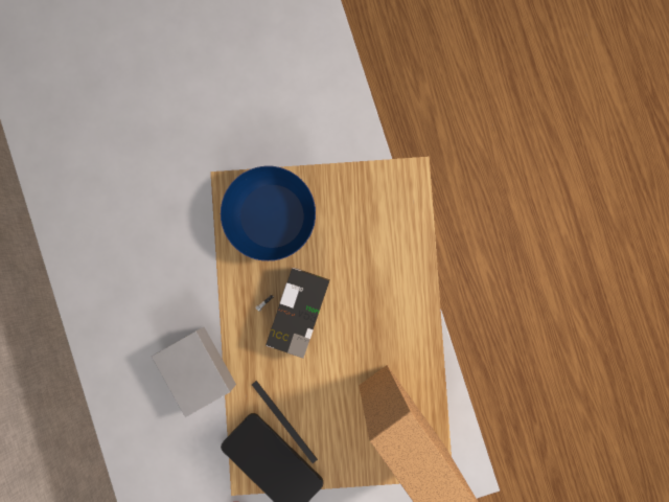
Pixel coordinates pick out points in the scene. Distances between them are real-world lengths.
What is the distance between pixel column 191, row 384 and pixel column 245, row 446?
12 centimetres
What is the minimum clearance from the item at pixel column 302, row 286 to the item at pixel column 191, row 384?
7 centimetres
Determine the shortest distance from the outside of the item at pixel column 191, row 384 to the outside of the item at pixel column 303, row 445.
2 centimetres
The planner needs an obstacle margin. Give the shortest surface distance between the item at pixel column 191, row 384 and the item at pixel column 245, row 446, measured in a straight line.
5 centimetres
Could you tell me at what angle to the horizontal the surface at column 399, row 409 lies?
90°
